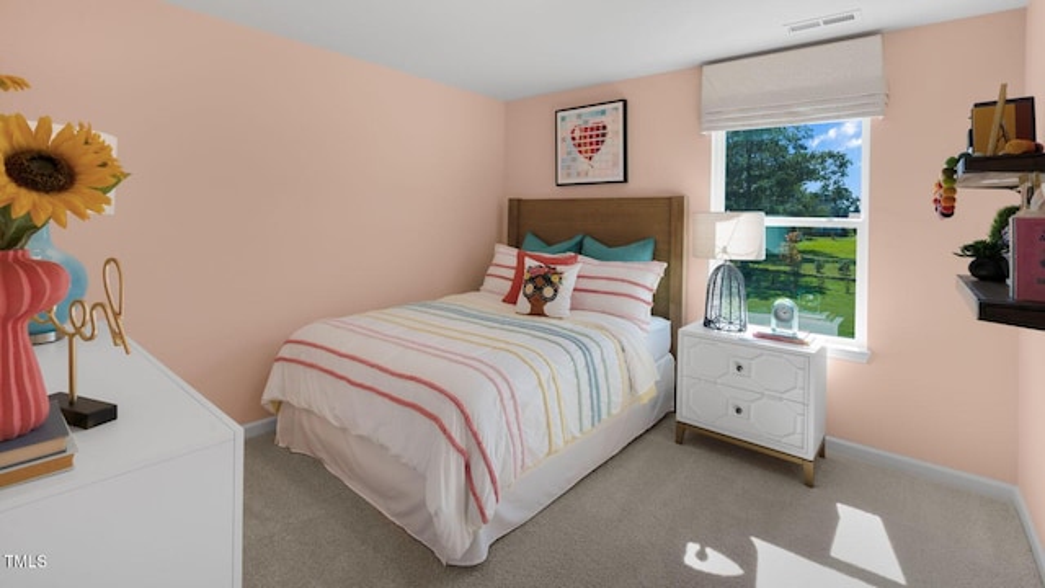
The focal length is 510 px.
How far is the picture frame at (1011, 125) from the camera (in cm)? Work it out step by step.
Opposite edges: (969, 125), (1036, 125)
Real size ≈ 16.7 cm
Size in the image = 1036 − 969 = 67 px
Depth = focal length × real size ÷ size in the image = 510 × 16.7 ÷ 67 = 127.1 cm
